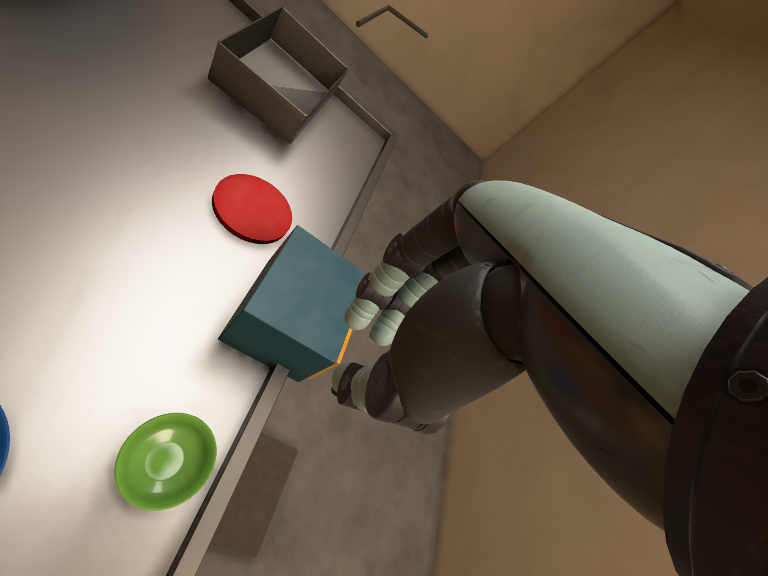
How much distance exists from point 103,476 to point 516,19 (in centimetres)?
357.7

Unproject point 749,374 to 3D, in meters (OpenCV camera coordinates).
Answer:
(0.037, 0.009, 0.036)

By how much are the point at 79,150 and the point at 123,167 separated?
0.057m

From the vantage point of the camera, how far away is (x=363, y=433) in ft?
5.155

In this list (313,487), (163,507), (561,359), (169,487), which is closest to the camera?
(561,359)

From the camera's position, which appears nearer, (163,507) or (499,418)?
(163,507)

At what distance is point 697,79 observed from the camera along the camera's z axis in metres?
1.885

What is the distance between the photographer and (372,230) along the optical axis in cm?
216.8

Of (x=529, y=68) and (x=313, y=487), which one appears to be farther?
(x=529, y=68)

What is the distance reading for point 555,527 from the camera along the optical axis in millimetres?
1222

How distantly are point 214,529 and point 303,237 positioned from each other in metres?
0.409

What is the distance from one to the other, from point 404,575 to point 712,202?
6.447 ft

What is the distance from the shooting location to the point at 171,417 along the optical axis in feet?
1.457

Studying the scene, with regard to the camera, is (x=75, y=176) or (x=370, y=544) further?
(x=370, y=544)

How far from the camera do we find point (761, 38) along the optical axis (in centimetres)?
170.0

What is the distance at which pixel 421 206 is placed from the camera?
261.0 centimetres

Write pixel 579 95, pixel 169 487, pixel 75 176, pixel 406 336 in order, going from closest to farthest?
pixel 406 336, pixel 169 487, pixel 75 176, pixel 579 95

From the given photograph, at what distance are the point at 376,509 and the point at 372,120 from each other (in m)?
1.482

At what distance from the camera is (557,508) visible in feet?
4.102

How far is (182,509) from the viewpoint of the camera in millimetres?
442

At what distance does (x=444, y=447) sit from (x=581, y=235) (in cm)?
195.5

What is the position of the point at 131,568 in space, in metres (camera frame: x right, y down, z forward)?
(-0.284, 0.315, 0.395)

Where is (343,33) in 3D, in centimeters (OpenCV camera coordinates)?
(-34.3, -215.2, 297.3)
